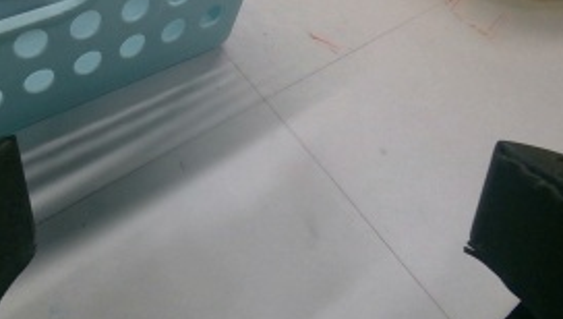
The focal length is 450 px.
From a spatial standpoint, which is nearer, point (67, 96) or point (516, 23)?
point (67, 96)

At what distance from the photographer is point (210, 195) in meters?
0.144

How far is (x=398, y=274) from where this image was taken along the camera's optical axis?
151 mm

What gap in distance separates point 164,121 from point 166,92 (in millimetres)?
12

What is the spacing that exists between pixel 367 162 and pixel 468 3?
11.6 cm

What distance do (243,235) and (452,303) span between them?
0.072 metres

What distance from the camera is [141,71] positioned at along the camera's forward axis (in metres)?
0.154

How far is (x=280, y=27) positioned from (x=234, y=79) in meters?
0.036

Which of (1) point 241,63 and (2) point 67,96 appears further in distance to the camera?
(1) point 241,63

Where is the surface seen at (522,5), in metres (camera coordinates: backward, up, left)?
(-0.247, 0.076, -0.118)

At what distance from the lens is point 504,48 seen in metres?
0.226

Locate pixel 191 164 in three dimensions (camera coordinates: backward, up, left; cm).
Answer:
(-14.7, -0.2, 3.0)

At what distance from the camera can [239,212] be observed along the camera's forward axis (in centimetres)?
14.4

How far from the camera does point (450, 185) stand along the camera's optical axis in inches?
6.95

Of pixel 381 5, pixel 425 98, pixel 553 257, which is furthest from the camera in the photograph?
pixel 381 5

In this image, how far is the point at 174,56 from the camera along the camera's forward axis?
0.160m

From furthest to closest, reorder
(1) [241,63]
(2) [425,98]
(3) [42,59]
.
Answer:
(2) [425,98] → (1) [241,63] → (3) [42,59]

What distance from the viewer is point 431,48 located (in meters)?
0.212

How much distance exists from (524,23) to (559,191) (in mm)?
195

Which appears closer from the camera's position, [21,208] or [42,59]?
[21,208]

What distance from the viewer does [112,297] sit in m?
0.119

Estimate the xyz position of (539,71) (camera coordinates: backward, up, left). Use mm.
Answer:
(-226, 40, -117)

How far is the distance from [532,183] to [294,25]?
0.134 m
